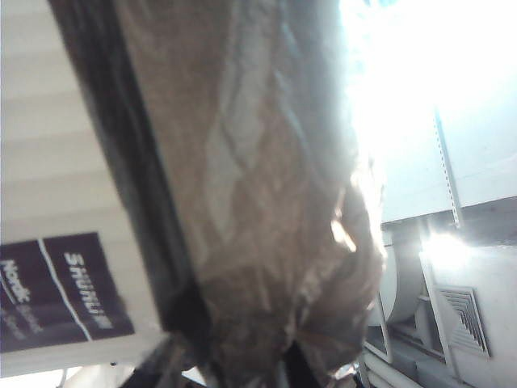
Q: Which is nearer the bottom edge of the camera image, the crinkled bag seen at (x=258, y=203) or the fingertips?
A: the fingertips
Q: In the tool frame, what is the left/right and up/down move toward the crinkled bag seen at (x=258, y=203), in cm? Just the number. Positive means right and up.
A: 0.8, 3.5
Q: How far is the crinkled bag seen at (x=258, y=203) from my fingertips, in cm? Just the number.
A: 3.8
